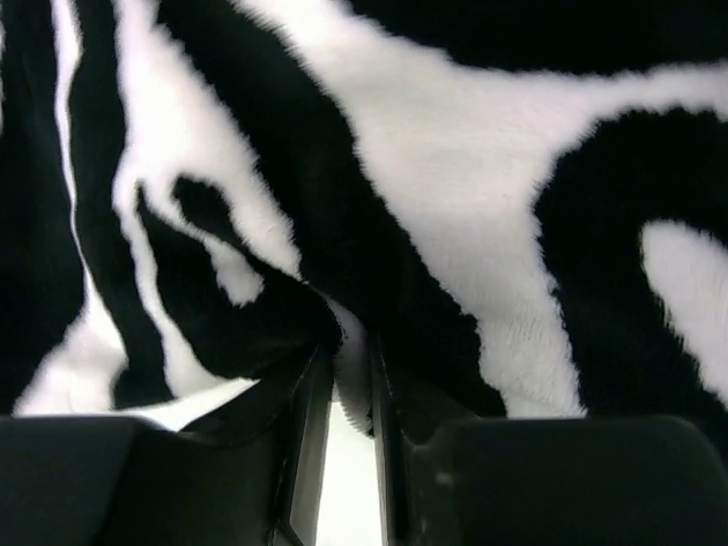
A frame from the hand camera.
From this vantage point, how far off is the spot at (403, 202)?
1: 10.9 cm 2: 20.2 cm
1
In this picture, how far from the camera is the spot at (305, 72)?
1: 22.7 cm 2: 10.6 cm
2
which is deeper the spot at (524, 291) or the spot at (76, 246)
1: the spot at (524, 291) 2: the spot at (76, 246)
2
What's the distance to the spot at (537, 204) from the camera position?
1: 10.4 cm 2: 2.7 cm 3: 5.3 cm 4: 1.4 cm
1
